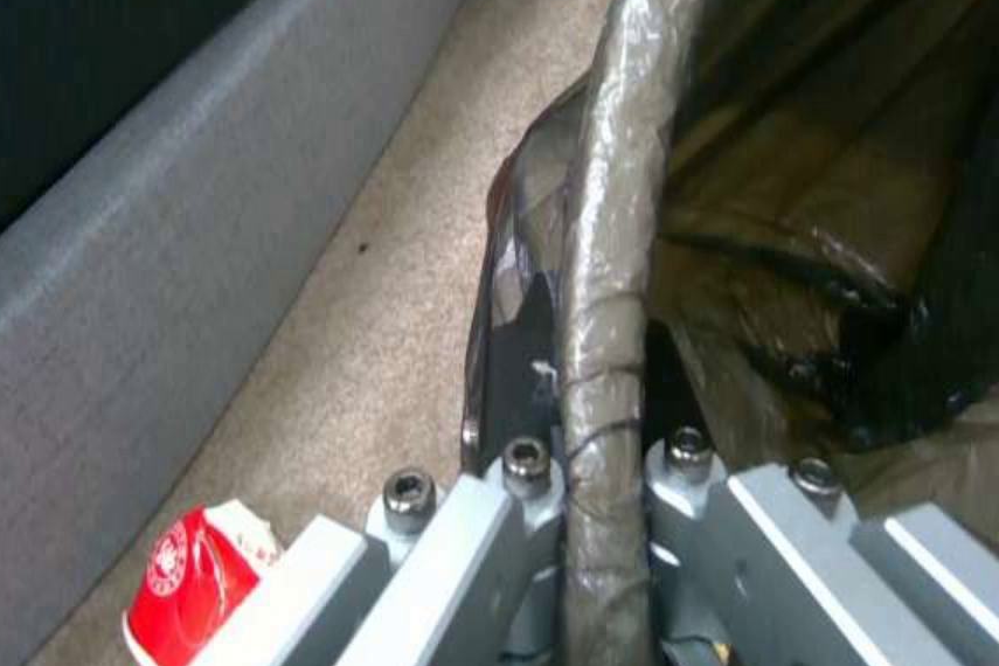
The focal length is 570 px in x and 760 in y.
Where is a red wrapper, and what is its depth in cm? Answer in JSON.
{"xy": [186, 590], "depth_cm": 37.4}
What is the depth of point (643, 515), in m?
0.093
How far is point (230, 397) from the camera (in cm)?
48.4
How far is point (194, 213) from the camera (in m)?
0.398
